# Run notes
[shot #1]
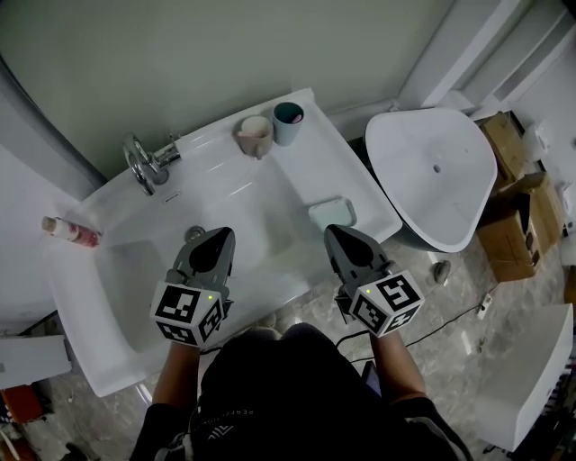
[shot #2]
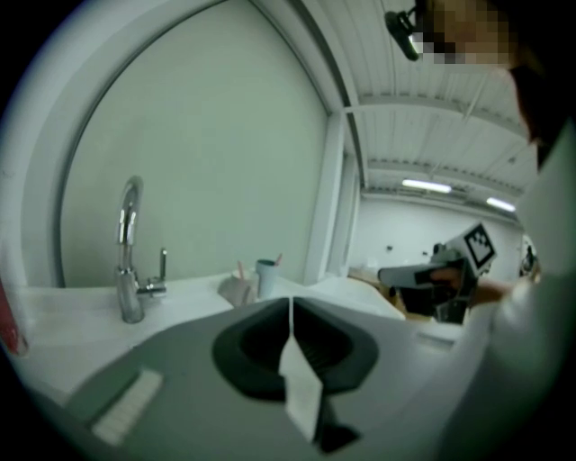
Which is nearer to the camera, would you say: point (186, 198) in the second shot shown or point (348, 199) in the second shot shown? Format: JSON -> {"result": "point (186, 198) in the second shot shown"}
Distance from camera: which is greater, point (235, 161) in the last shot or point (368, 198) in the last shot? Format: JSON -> {"result": "point (368, 198) in the last shot"}
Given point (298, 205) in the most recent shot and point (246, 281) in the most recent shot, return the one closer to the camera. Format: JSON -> {"result": "point (246, 281) in the most recent shot"}
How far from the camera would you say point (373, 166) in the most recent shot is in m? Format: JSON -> {"result_m": 2.637}
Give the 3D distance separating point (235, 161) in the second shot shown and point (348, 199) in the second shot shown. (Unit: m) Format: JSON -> {"result_m": 2.092}
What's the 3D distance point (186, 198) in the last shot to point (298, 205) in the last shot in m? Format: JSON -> {"result_m": 0.787}
